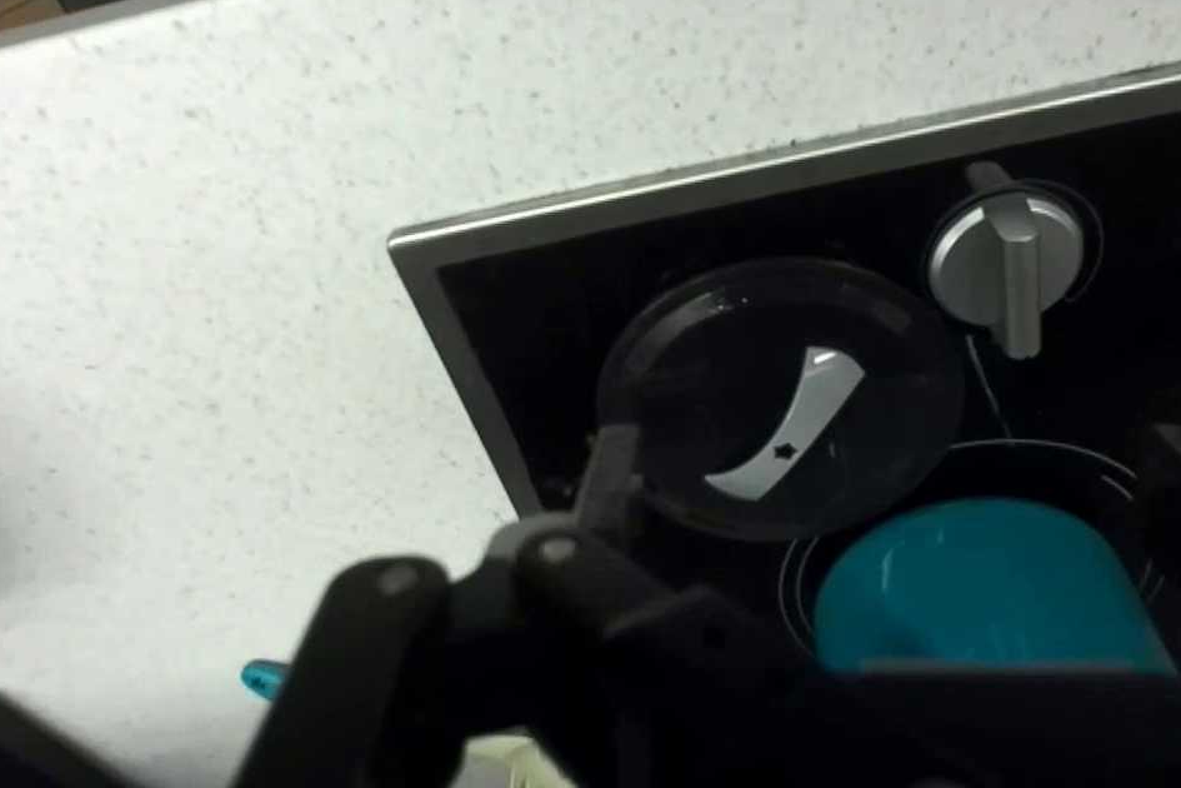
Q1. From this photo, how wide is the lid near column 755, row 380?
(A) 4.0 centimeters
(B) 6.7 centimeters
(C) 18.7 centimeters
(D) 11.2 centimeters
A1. (D)

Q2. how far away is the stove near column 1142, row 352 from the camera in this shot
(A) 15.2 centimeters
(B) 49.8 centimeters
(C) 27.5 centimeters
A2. (C)

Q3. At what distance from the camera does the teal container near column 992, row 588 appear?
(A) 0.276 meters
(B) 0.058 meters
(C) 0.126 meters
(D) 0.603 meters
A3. (A)

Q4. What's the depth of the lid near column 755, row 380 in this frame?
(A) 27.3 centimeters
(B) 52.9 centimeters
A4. (A)

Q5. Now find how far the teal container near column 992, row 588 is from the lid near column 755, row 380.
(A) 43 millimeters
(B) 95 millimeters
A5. (B)

